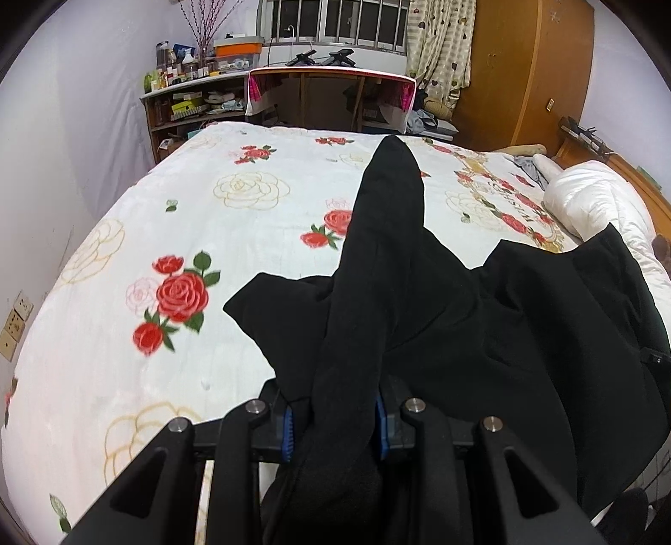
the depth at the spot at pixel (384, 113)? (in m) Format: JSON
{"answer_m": 1.361}
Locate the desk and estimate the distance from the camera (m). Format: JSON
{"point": [332, 97], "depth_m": 1.539}
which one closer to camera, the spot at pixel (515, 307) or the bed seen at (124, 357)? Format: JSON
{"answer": "spot at pixel (515, 307)"}
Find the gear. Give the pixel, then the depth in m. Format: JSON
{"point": null, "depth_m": null}
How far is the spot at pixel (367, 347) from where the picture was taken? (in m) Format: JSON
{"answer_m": 0.100}
